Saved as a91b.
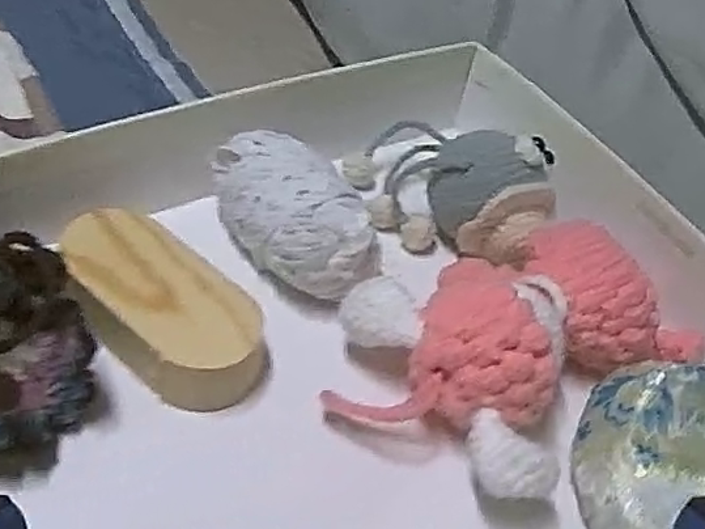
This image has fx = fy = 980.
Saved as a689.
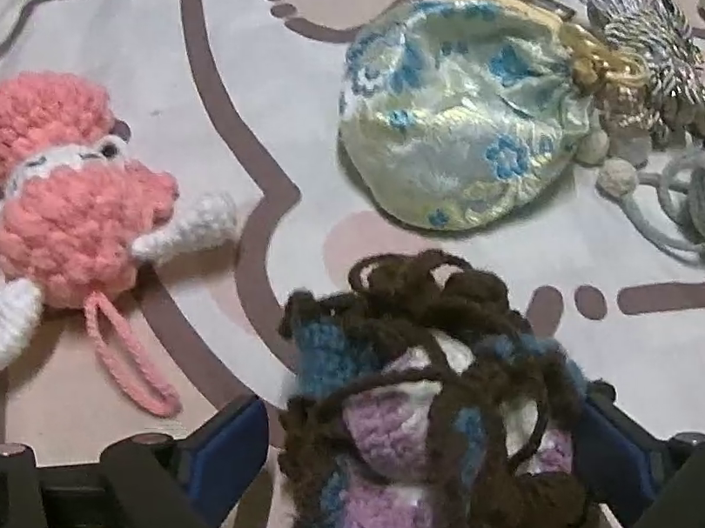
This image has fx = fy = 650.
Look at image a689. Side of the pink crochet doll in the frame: left.
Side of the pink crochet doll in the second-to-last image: right.
